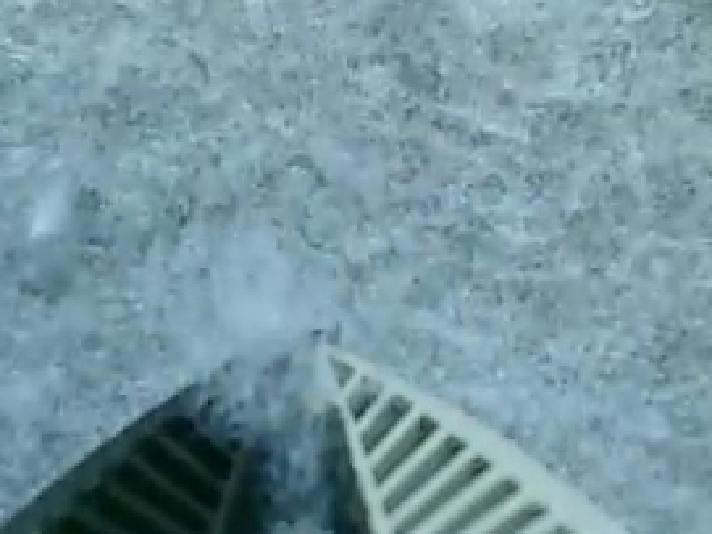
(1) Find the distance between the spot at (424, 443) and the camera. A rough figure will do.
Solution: 4 in
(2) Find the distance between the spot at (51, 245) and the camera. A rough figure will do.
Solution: 5 in
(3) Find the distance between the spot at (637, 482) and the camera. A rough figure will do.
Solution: 5 in
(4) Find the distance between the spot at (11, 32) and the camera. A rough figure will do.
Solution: 6 in
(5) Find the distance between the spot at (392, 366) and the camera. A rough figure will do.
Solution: 5 in
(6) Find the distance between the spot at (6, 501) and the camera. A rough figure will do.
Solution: 5 in
